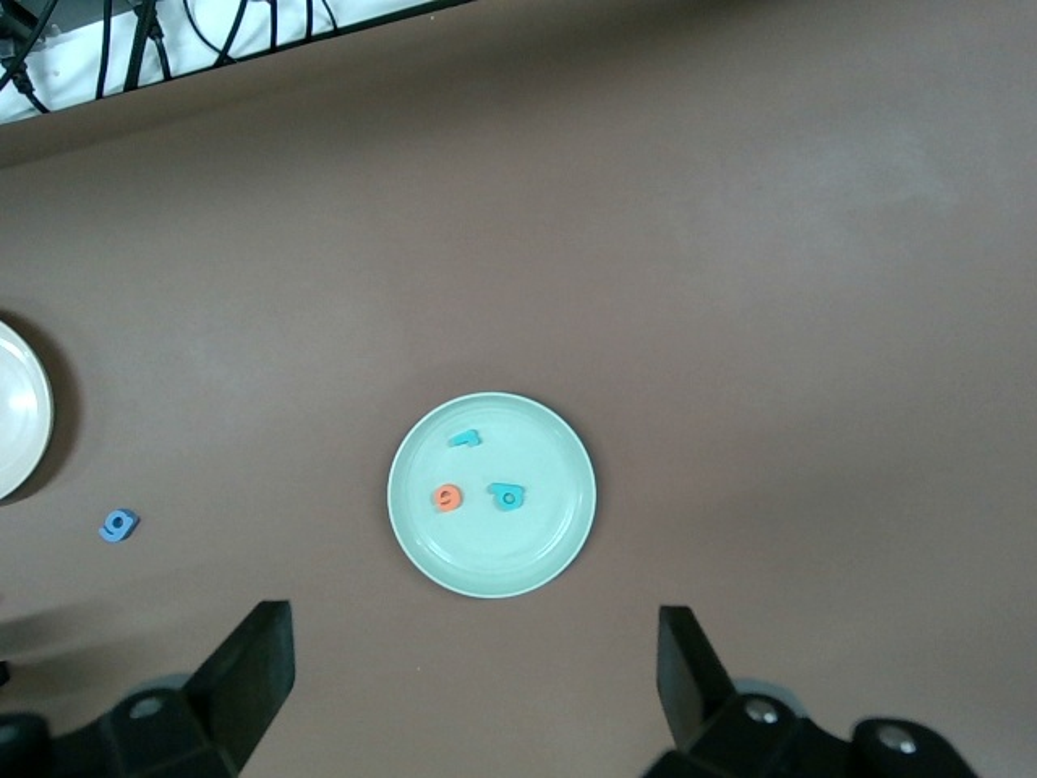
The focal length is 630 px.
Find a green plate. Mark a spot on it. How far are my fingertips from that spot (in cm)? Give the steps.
Where the fingertips would meet: at (481, 620), depth ≈ 16.4 cm
Green plate: at (504, 559), depth ≈ 62.2 cm
Ahead = object depth - fingertip depth = 62.2 - 16.4 = 45.8 cm
Right of the fingertips ≈ -0.7 cm
Down from the fingertips ≈ 10.7 cm
Distance = √(ahead² + right² + down²) = √(45.8² + (-0.7)² + 10.7²) = 47.0 cm
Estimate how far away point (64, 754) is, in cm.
10.1
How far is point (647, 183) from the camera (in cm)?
61.8
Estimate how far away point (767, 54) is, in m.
0.615
